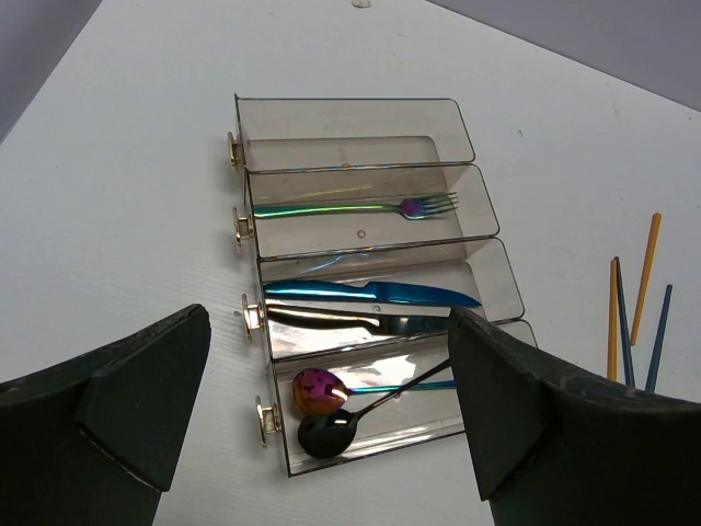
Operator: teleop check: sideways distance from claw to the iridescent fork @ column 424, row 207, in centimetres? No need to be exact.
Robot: Around 9 centimetres to the right.
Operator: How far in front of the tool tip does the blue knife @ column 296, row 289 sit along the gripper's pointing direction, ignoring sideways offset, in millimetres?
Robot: Roughly 152 millimetres.
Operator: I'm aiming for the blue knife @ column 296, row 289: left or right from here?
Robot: That's left.
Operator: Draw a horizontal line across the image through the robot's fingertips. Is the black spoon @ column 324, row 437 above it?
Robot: No.
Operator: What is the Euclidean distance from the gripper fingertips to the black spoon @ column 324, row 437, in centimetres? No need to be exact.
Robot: The gap is 22 centimetres.
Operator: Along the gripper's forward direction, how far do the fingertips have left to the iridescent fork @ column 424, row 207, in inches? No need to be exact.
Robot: Around 10 inches forward.
